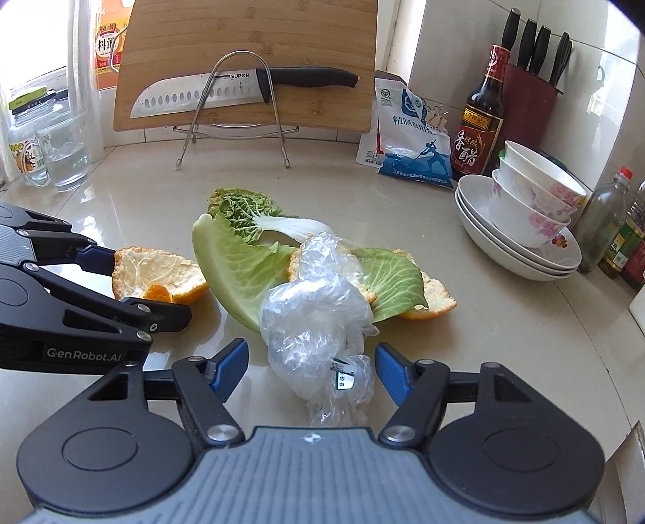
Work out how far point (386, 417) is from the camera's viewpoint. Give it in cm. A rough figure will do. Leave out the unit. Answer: 16
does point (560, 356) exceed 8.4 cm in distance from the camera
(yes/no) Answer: Yes.
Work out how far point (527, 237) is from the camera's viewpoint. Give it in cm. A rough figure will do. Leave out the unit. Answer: 25
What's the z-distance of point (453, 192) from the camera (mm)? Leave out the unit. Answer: 398
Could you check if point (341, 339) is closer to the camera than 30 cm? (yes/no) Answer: Yes.
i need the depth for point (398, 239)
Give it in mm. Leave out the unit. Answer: 291
